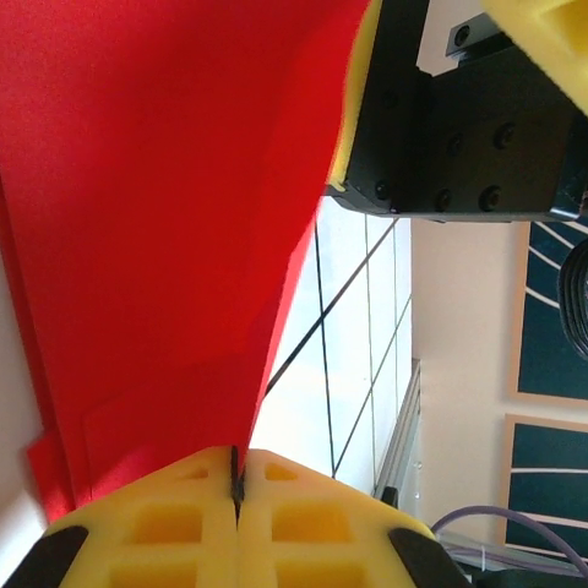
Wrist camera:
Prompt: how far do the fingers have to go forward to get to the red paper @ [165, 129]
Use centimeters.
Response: Approximately 3.1 cm

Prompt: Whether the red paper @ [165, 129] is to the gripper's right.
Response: Nope

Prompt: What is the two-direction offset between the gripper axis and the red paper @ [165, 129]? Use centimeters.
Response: Left: 1.4 cm, up: 5.9 cm

